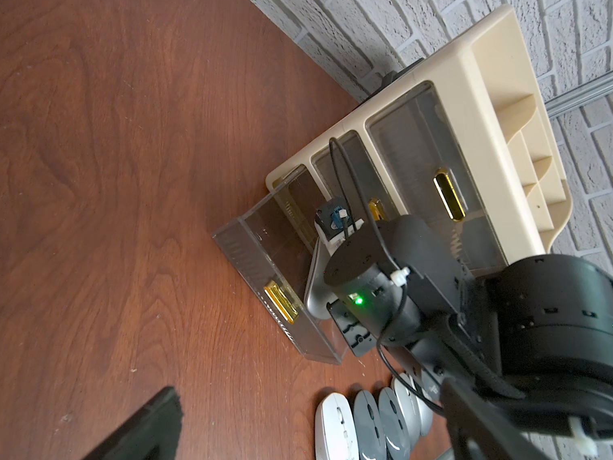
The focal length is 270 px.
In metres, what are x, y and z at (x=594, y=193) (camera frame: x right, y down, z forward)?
(0.674, -0.079, 0.618)

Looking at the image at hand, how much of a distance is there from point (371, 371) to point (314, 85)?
0.480 metres

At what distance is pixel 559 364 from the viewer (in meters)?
0.136

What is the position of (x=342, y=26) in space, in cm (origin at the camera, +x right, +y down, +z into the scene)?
(6.8, -35.5, 51.8)

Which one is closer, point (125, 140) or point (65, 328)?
point (65, 328)

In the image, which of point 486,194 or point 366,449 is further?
point 366,449

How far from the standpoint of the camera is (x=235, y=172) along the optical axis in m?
0.339

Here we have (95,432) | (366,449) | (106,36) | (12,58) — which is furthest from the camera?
(366,449)

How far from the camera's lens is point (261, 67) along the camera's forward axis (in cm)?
42.4

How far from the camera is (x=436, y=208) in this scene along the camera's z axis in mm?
264

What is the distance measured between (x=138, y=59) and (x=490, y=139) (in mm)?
343

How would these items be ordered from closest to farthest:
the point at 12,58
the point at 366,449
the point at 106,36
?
the point at 12,58, the point at 106,36, the point at 366,449

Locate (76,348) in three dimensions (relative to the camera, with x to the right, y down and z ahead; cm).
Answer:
(-16.8, 8.1, 20.2)

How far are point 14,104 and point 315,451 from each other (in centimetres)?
41.9

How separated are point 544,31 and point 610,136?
11.78 inches

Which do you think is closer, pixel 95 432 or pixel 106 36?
pixel 95 432

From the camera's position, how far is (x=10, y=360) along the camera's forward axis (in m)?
0.180

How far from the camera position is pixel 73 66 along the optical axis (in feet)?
0.816

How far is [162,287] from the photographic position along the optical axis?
252mm

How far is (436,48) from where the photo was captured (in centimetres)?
56.2

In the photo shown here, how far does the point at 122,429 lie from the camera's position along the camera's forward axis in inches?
2.93

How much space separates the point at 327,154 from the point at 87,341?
258 mm

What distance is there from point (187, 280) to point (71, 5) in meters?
0.258
